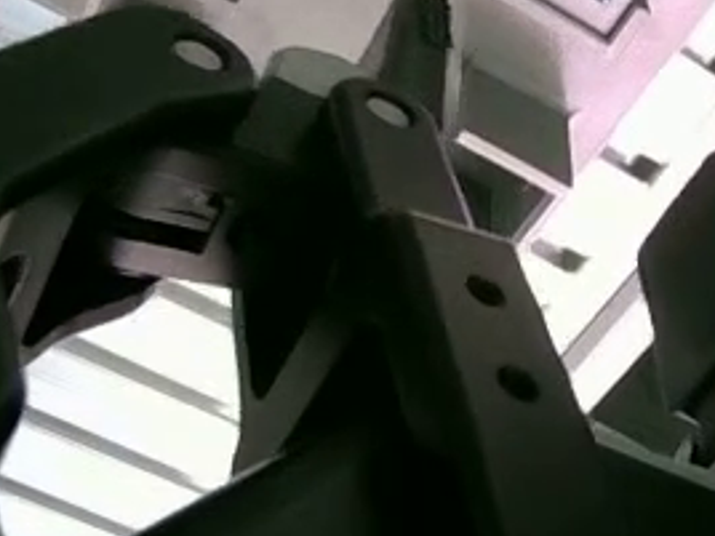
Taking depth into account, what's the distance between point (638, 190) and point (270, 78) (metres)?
about 0.22 m
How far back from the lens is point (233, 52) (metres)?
about 0.12 m
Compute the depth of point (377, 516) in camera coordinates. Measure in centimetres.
about 8 cm
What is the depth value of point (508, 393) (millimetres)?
about 82 mm
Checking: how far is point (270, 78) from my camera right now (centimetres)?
about 12 cm
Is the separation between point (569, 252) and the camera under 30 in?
yes
